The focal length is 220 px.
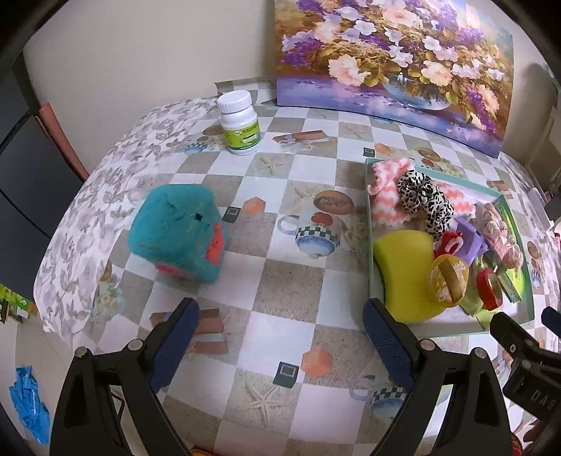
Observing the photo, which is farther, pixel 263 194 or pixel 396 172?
pixel 263 194

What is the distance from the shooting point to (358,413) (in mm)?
148

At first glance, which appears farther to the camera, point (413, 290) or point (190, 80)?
point (190, 80)

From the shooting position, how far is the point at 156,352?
6.4cm

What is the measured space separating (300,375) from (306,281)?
99 mm

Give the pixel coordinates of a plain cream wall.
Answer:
(140,53)

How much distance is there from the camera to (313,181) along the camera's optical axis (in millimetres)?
292

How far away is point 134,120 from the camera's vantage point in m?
0.61

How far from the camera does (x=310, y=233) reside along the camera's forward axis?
0.825ft

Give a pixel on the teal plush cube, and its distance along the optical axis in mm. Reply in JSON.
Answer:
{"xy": [177, 232], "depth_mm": 164}

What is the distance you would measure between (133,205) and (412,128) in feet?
1.89

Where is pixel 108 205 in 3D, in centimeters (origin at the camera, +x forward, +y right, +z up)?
(32.3, -33.9, 7.1)

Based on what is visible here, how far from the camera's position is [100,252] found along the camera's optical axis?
26.8 cm

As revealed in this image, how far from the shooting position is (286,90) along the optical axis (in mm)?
387

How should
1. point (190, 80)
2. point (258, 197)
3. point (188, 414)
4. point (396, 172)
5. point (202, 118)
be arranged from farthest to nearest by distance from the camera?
1. point (190, 80)
2. point (202, 118)
3. point (258, 197)
4. point (396, 172)
5. point (188, 414)

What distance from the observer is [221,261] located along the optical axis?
23.9 cm

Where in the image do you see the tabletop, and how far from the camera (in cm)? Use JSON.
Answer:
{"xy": [288, 291], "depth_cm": 22.0}

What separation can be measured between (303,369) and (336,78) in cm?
49.8

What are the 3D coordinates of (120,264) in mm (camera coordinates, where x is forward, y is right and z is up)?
(253, -235, -35)

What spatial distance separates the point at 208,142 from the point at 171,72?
0.40 m
